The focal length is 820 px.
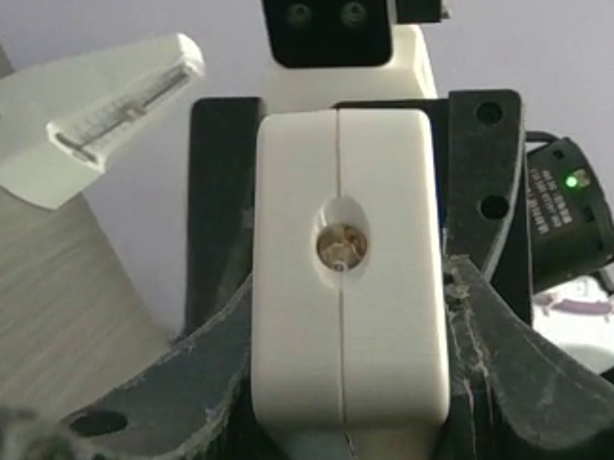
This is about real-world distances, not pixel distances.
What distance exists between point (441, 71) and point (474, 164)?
0.610 metres

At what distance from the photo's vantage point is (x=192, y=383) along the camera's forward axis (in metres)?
0.087

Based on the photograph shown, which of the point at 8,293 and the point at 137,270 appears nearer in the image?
the point at 8,293

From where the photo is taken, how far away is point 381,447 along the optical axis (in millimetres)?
97

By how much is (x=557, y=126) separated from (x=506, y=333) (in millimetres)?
756

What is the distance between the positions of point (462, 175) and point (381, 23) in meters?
0.066

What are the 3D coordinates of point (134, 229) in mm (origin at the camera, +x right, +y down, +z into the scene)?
(-181, -3, 902)

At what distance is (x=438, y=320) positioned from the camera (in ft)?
0.288

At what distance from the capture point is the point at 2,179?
75.0cm

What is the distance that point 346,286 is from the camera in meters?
0.089

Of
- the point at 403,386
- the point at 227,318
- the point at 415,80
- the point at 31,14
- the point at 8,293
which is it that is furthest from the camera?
the point at 31,14

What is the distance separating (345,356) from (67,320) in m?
0.710

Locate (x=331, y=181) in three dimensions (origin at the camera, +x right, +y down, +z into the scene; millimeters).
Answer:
(3, -6, 93)

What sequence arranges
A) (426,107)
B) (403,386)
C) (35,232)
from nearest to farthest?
(403,386) → (426,107) → (35,232)

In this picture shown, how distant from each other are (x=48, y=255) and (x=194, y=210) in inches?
22.76

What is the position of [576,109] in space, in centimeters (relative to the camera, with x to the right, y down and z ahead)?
(27.4, -12.2, 80.1)

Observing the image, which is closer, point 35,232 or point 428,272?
point 428,272

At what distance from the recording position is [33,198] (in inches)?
30.67

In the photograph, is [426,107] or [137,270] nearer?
[426,107]

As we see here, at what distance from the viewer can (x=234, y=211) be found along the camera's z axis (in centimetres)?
23.4

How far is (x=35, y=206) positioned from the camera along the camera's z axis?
788mm

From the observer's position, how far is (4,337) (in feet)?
2.222
